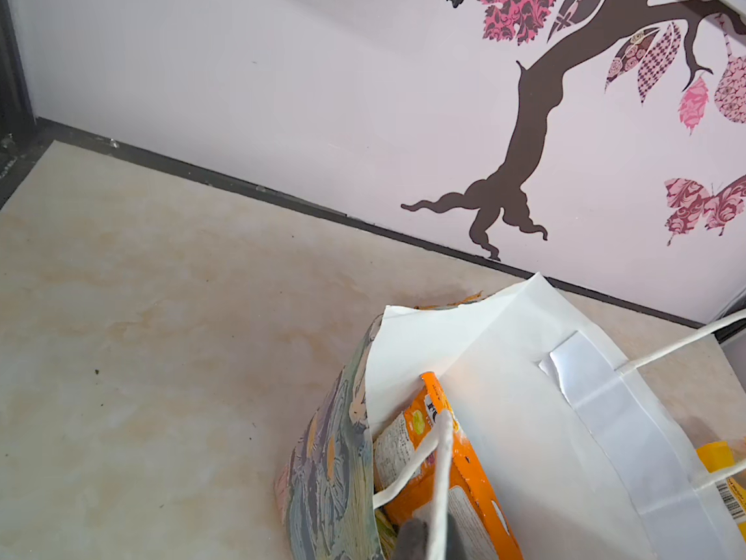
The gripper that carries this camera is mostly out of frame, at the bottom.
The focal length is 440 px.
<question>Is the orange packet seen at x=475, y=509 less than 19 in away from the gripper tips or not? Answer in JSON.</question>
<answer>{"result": true}</answer>
